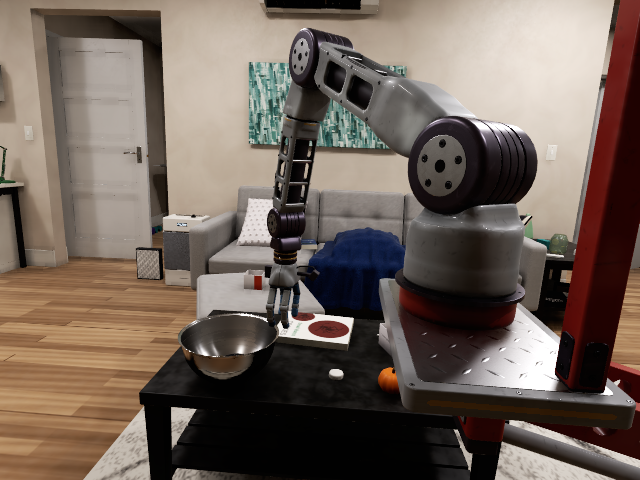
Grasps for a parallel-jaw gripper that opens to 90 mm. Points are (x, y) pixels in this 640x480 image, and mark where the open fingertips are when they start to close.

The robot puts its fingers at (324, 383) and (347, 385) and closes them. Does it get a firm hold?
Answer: No

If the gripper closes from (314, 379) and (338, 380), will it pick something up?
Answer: No

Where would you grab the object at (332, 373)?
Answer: [[325, 376], [347, 377]]

